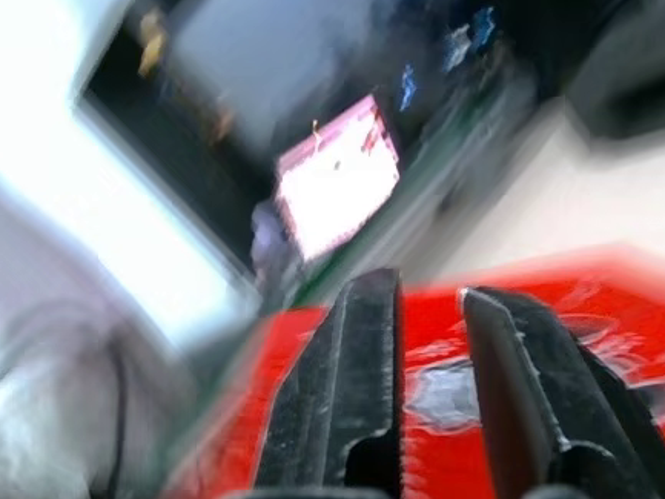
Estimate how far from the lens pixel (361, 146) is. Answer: Close to 803 mm.
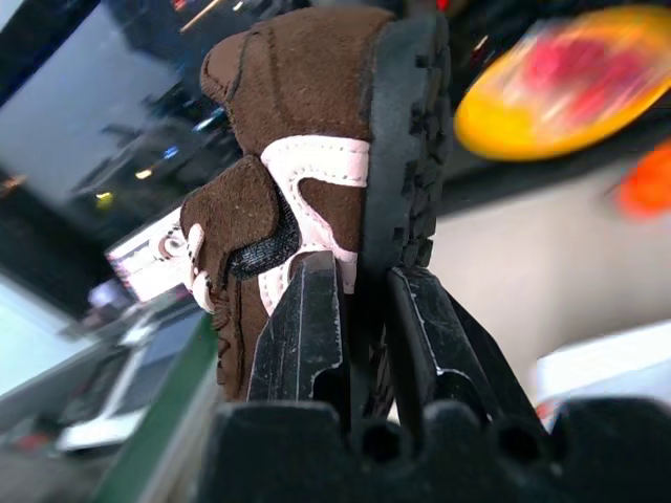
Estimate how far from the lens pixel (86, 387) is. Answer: Close to 910 mm.
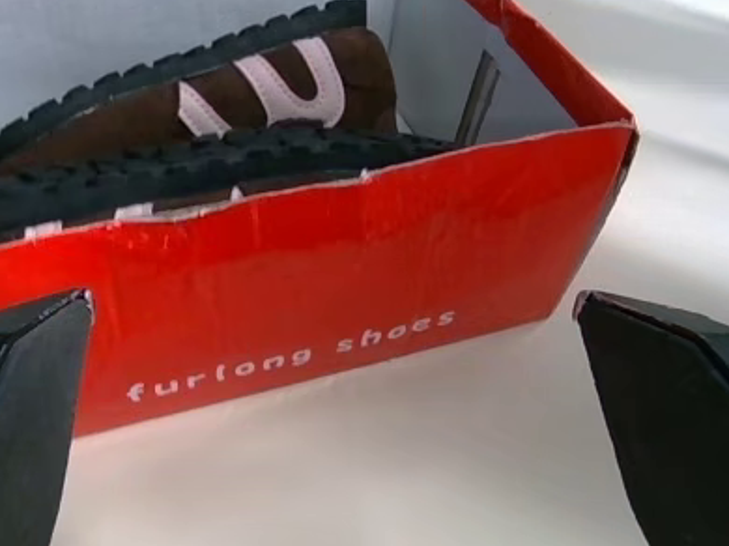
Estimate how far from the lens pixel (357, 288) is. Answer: Close to 194 mm.
